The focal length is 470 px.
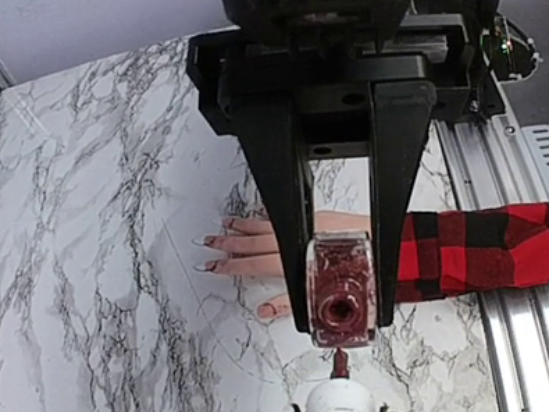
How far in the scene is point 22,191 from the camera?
57.7 centimetres

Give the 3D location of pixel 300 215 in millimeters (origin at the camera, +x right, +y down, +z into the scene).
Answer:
(8, 3, 150)

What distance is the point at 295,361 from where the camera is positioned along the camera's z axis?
0.37 m

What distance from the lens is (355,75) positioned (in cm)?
14.2

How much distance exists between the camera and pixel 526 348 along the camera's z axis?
32.4 cm

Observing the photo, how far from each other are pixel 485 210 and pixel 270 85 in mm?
275

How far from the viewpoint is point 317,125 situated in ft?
0.55

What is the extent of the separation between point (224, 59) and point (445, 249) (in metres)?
0.25

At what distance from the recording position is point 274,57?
0.494 ft

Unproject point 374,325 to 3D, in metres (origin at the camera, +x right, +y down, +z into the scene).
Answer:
(0.029, 0.036, 0.135)

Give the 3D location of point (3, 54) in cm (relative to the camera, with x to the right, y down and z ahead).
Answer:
(-51.9, -27.4, 75.9)

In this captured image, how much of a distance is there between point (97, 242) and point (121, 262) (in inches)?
1.79

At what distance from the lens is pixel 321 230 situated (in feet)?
1.32

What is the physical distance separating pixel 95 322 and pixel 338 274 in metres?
0.37

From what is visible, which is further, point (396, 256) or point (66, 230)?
point (66, 230)

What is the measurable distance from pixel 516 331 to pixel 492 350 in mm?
25

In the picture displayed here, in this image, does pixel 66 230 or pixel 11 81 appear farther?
pixel 11 81

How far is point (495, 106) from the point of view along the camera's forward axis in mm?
458

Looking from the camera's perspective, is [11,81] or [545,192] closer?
[545,192]

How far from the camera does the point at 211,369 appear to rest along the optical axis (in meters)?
0.38

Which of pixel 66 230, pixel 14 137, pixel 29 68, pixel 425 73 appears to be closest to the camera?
pixel 425 73

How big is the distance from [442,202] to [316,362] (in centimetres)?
18.6

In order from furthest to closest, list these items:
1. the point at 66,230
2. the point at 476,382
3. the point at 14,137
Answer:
the point at 14,137 > the point at 66,230 > the point at 476,382
